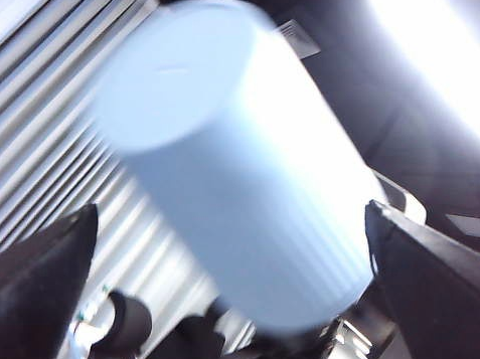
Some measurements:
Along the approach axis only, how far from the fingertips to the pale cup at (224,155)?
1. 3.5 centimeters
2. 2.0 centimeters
2
